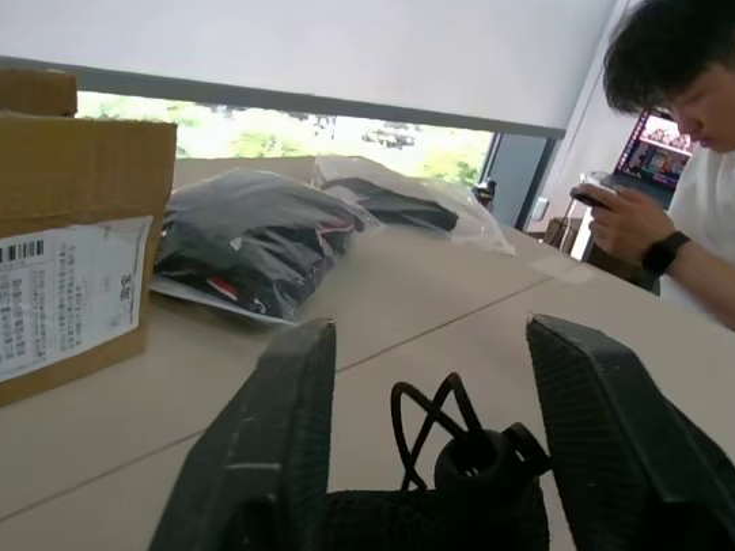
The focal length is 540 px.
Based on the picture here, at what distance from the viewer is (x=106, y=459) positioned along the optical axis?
22.3 cm

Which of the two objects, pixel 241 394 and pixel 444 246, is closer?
pixel 241 394

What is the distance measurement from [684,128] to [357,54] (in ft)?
1.72

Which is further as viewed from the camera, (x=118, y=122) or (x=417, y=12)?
(x=417, y=12)

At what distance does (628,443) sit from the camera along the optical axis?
0.06 metres

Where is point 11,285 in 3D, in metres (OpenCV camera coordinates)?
(-0.146, 0.004, 0.221)

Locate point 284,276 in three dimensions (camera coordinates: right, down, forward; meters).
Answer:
(-0.052, 0.001, 0.341)

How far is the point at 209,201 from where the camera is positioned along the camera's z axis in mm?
396

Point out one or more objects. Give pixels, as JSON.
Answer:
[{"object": "knotted cord", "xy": [432, 413]}]

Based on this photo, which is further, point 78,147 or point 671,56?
point 671,56

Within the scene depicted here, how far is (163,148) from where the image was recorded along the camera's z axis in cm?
24.8

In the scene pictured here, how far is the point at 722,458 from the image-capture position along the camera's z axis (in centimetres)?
6.2

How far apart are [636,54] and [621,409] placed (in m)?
0.86

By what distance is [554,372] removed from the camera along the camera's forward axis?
0.09m

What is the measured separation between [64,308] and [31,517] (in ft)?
0.30

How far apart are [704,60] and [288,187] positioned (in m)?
0.64

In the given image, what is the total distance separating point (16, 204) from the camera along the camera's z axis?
207 mm

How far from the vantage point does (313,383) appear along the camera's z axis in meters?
0.08
